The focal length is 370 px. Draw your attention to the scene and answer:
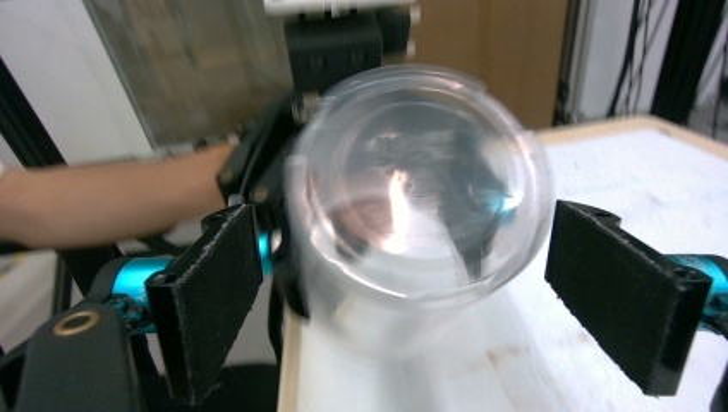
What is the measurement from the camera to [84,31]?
200.0 cm

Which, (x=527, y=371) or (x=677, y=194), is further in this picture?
(x=677, y=194)

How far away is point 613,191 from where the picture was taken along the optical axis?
420mm

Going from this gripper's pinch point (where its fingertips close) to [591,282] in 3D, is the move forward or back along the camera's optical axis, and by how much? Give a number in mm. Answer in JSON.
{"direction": "back", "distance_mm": 25}

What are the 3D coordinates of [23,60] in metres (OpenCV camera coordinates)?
(-1.871, -0.795, 2.042)

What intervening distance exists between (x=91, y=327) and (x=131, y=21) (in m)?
2.456

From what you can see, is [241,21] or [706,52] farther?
[241,21]

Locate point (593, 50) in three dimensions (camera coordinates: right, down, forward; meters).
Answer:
(1.081, -0.729, 1.743)

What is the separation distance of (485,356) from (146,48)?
7.895 feet

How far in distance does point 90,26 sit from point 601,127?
2466mm

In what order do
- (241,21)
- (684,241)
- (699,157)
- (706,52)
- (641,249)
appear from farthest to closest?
(241,21)
(706,52)
(699,157)
(684,241)
(641,249)

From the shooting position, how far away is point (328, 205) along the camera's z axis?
4.47 inches

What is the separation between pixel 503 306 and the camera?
306mm

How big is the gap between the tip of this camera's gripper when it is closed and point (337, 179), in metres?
0.023

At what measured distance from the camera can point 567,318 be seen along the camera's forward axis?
285 mm

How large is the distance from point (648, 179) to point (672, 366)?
45.9 centimetres

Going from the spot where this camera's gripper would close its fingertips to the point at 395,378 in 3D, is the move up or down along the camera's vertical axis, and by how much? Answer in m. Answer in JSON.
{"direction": "down", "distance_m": 0.117}

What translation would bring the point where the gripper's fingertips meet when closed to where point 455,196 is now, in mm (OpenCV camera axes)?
(20, -9, 6)

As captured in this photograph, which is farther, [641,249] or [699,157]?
[699,157]

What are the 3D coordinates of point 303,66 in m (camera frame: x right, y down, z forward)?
(-0.029, -0.068, 0.181)

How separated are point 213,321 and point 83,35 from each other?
8.583ft

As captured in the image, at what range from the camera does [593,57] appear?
5.771ft

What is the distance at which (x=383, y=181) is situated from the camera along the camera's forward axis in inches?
4.68

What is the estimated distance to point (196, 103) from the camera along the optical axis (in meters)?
2.248

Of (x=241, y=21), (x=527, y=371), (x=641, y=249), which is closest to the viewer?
(x=641, y=249)

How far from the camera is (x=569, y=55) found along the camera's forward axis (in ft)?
5.916

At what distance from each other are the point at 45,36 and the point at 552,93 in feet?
8.776
